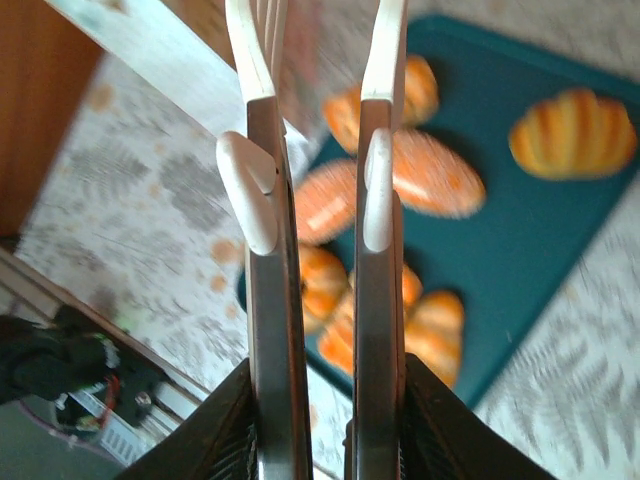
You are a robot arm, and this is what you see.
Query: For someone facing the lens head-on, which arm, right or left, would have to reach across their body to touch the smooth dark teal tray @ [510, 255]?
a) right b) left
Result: a) right
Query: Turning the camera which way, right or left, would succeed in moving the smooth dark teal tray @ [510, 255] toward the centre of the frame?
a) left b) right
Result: b) right
